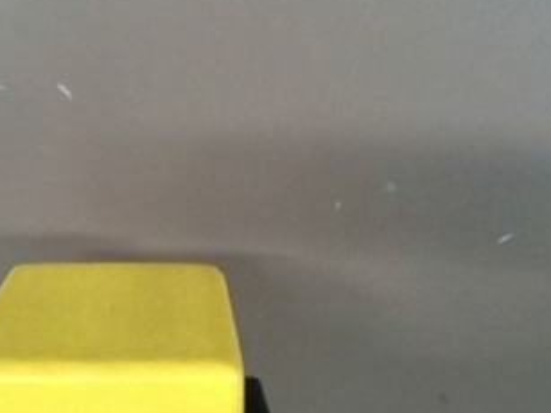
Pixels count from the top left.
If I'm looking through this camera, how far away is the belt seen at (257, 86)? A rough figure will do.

The camera can't see the belt from here.

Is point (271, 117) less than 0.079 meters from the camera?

no

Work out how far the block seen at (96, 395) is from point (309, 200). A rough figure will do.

Approximately 0.10 meters.

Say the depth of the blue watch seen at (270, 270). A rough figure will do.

This image doesn't seem to have a blue watch in it.

